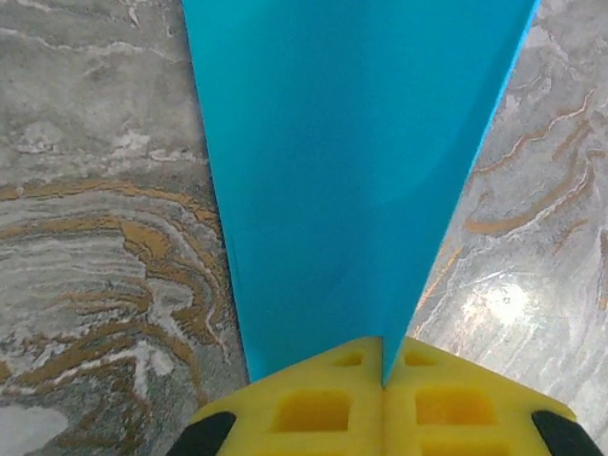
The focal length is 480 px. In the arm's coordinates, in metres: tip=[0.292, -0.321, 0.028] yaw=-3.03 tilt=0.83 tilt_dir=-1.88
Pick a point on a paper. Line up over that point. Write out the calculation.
Paper: at (357, 113)
Spot straight below the gripper: (359, 361)
Gap right in the picture ≈ -0.003 m
Gap up in the picture ≈ 0.057 m
Picture right, in the arm's axes = (cos(yaw), sin(yaw)) = (cos(-3.03), sin(-3.03)) = (-0.994, -0.111)
Picture up, in the arm's axes = (-sin(yaw), cos(yaw)) = (0.111, -0.994)
Move = gap right × picture right + gap up × picture up = -0.003 × (-0.994, -0.111) + 0.057 × (0.111, -0.994) = (0.009, -0.056) m
New position = tip + move = (0.292, -0.321) + (0.009, -0.056) = (0.301, -0.377) m
Length of the move = √(0.009² + (-0.056)²) = 0.057 m
Already lined up (within 0.02 m)? 0.057 ≥ 0.02, so no
